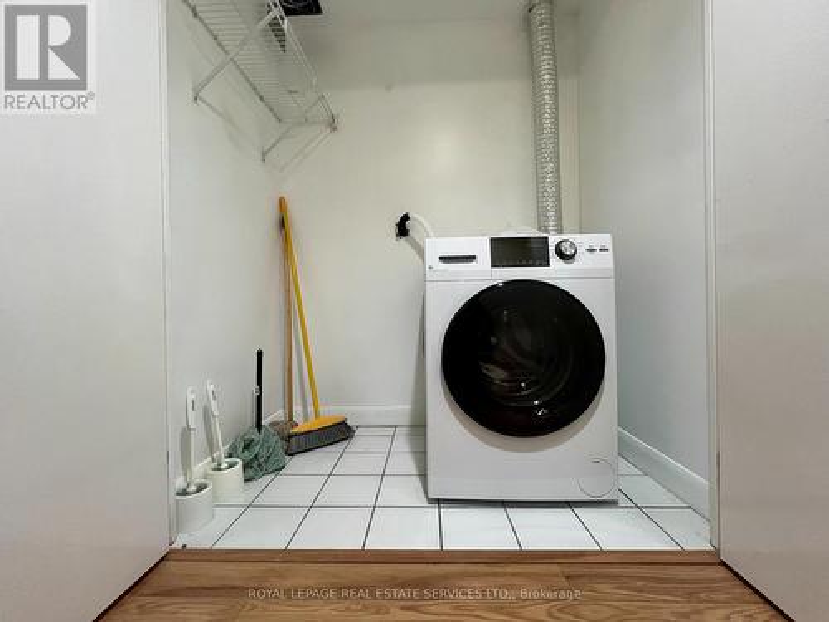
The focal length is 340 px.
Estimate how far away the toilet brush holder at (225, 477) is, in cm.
122.1
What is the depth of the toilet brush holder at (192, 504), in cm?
106.6
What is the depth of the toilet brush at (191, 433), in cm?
115.7
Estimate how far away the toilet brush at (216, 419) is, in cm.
123.6
